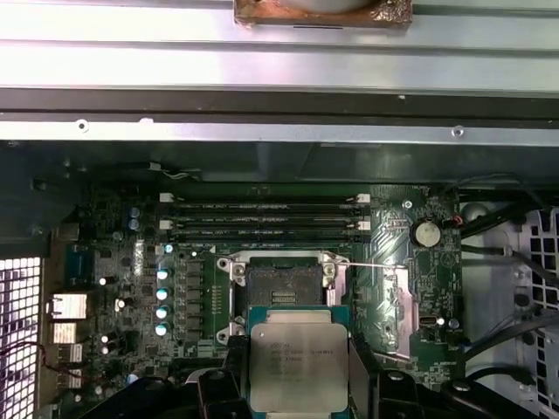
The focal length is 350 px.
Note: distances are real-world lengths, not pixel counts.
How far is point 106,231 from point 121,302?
0.06m

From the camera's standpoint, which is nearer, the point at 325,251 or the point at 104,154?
the point at 104,154

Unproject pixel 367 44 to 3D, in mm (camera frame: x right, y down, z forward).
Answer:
(80, -151, 306)

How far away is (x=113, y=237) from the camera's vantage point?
0.26m

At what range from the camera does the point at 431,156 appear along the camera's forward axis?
7.72 inches

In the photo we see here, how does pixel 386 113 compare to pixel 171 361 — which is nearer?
pixel 386 113

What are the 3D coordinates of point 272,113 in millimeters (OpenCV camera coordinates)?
(-2, -36, 125)

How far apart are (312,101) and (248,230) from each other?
0.516 feet

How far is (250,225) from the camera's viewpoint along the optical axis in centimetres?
26.9

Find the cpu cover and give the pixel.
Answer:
(392, 301)

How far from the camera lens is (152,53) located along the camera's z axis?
0.976ft

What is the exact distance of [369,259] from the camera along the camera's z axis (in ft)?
0.89

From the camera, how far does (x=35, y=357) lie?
8.86 inches

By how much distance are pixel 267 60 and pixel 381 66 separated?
101mm

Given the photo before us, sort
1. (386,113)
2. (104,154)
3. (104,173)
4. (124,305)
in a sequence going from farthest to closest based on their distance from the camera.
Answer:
1. (124,305)
2. (104,173)
3. (104,154)
4. (386,113)

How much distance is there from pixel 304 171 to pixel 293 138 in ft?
0.38

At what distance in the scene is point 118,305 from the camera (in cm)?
25.4

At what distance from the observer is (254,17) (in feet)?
0.97
